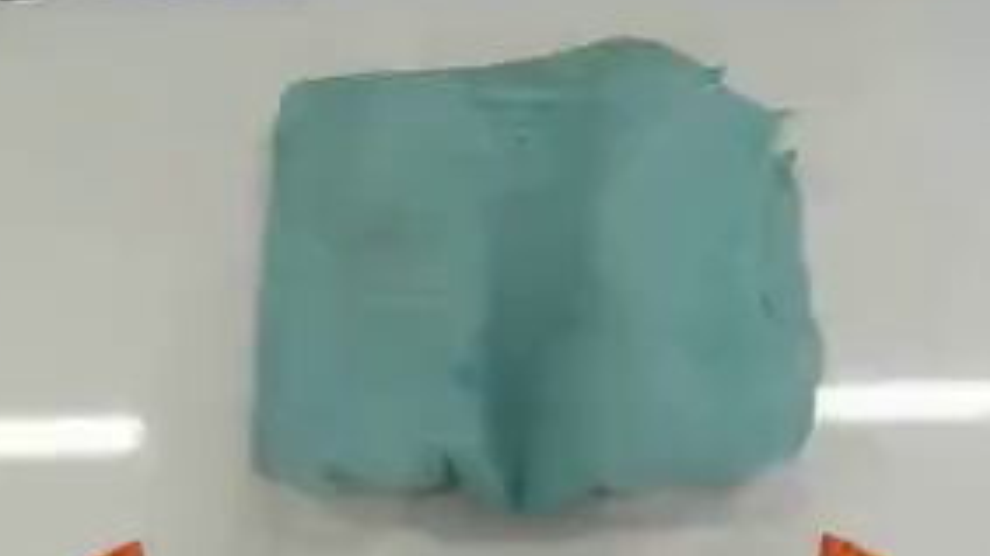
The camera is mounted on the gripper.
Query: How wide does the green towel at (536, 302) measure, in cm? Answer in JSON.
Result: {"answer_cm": 21.0}
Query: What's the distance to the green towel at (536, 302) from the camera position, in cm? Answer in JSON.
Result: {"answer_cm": 30.8}
